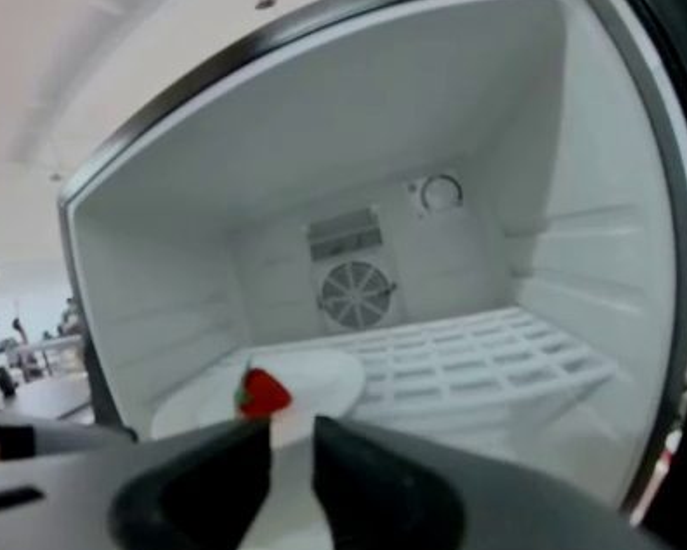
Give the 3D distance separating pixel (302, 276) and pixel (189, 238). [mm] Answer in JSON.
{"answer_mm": 149}
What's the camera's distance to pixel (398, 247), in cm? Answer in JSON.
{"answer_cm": 30.3}
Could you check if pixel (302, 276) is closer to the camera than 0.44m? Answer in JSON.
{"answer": true}
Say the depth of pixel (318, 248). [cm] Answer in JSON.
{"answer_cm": 32.0}
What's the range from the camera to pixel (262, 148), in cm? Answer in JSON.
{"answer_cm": 17.4}
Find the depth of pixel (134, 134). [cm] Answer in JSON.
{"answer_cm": 12.0}
